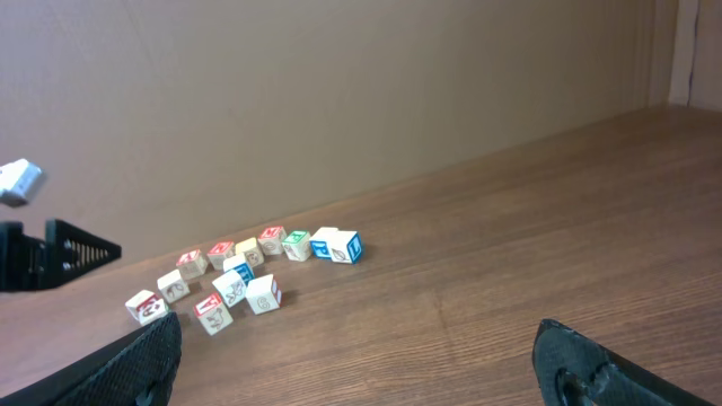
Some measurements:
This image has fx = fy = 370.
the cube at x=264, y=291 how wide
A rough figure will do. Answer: 4cm
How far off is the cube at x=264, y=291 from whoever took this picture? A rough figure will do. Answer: 41cm
